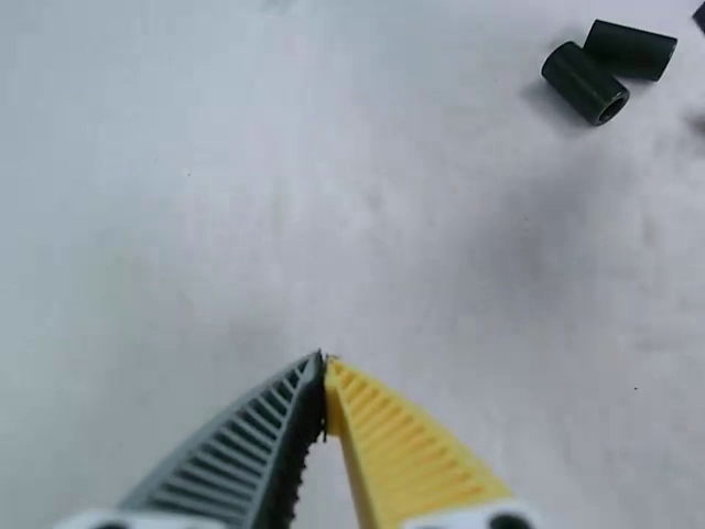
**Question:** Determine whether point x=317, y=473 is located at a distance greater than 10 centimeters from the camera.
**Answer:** yes

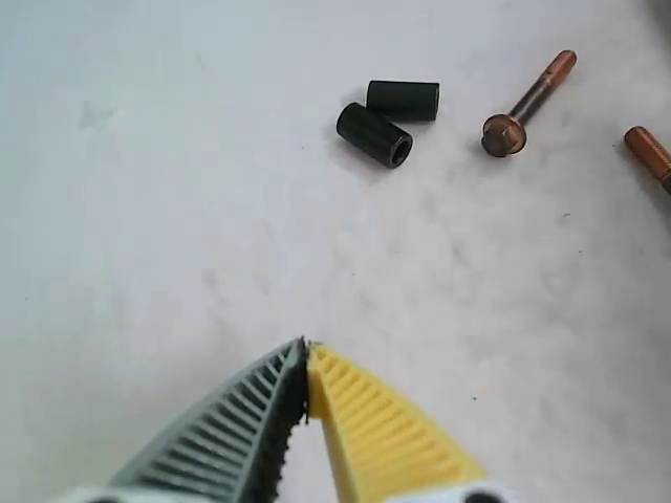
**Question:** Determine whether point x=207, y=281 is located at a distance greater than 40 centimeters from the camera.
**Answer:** no

